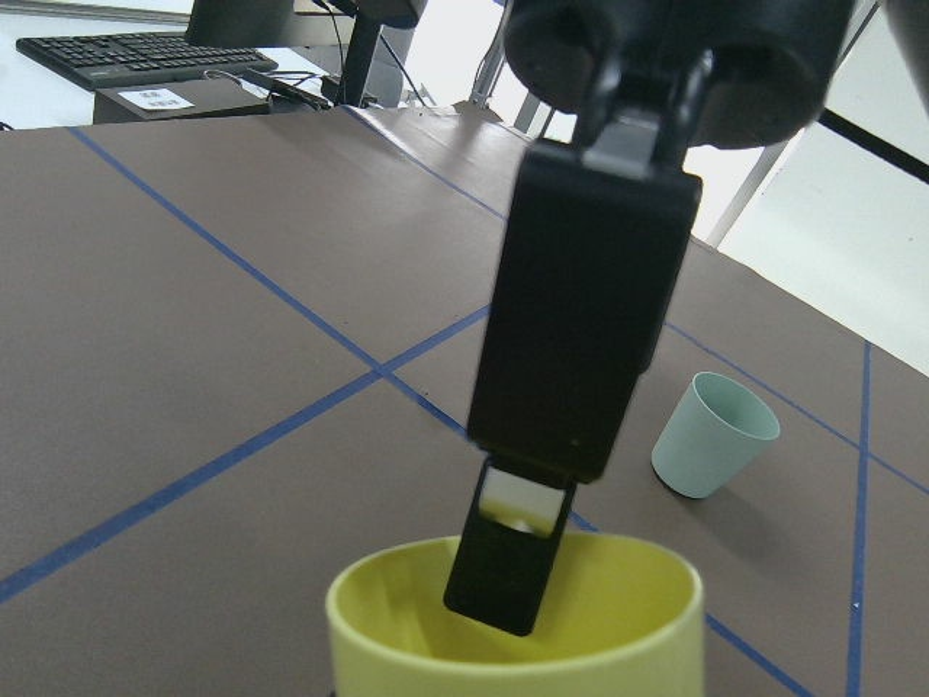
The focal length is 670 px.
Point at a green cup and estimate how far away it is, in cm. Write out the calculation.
Position in the image: (720, 427)
Edges: (663, 480), (751, 391)
Size in pixels = sqrt((751 - 663)^2 + (480 - 391)^2) = 125 px
Real size: about 10.2 cm
Depth = focal length * real size / size in pixels = 670 * 10.2 / 125 = 54.7 cm
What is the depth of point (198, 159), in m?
0.683
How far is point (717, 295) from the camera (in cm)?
97.2
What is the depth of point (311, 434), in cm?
44.9
